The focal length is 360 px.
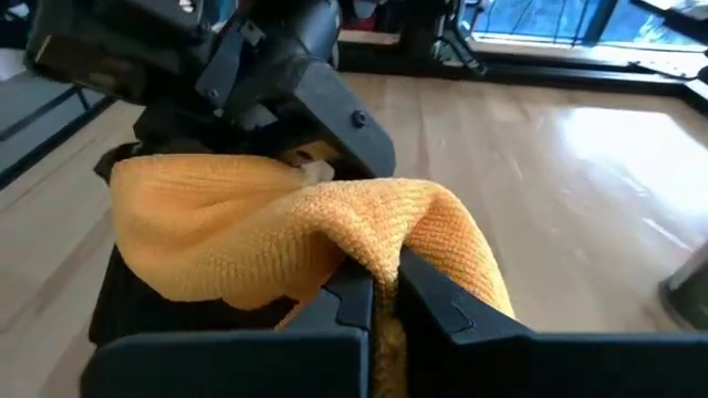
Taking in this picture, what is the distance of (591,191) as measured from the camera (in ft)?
1.106

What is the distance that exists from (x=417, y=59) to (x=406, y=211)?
1.531 feet

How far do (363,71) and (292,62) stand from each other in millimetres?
423

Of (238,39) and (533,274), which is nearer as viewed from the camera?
(238,39)

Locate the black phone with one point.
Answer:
(167,304)

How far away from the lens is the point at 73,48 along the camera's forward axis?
0.121m

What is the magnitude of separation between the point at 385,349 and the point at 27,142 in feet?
1.450

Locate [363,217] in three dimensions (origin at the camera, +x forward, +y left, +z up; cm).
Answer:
(9.1, -0.2, -0.4)

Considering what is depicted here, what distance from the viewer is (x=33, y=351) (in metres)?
0.205

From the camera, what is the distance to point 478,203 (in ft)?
1.038

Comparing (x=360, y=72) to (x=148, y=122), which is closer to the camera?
(x=148, y=122)

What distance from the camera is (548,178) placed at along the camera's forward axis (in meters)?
0.350

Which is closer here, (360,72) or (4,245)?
(4,245)

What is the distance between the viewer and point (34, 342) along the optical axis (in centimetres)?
20.8

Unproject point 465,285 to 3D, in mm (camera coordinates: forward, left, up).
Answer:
(94, -29, -23)

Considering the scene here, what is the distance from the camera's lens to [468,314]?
0.064 meters

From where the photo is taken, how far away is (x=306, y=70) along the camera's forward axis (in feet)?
0.371

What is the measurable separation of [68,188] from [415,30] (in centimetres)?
44.1
